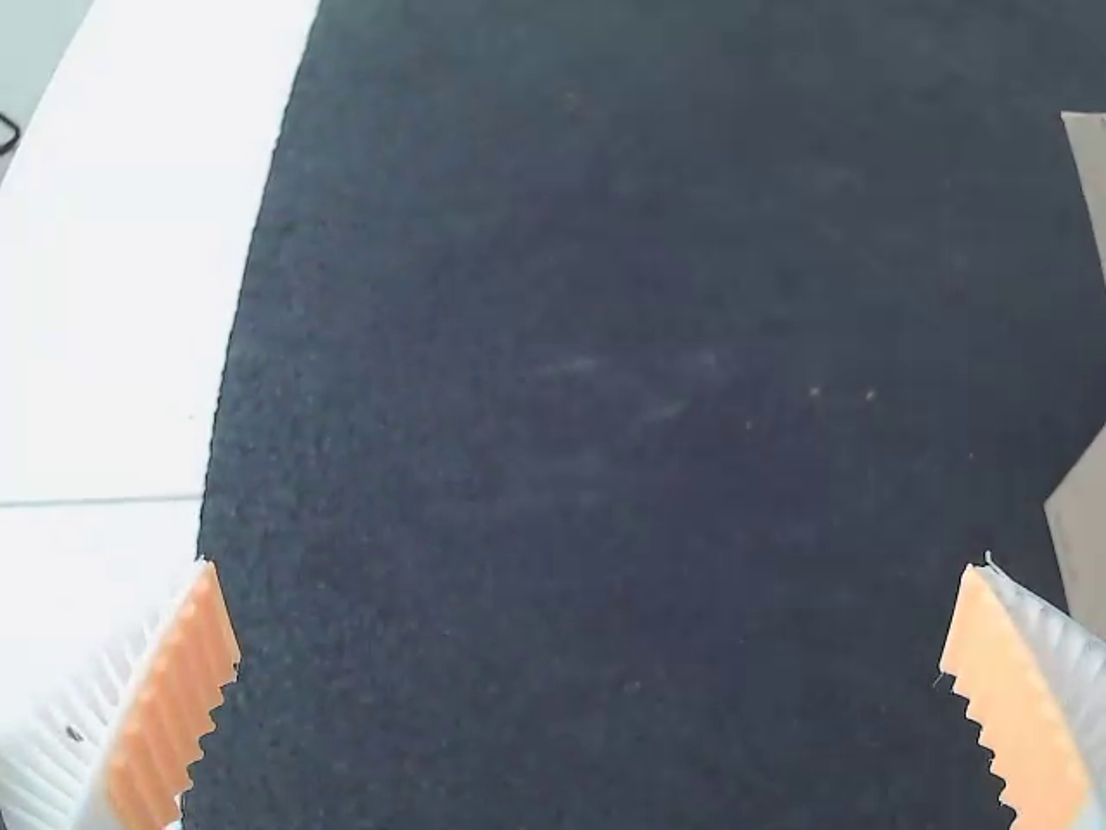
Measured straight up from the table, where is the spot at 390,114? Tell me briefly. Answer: Its height is 0 mm.
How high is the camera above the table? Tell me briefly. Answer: The camera is at 375 mm.
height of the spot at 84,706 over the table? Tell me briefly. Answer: It's 285 mm up.
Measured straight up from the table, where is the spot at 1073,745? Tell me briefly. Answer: Its height is 280 mm.
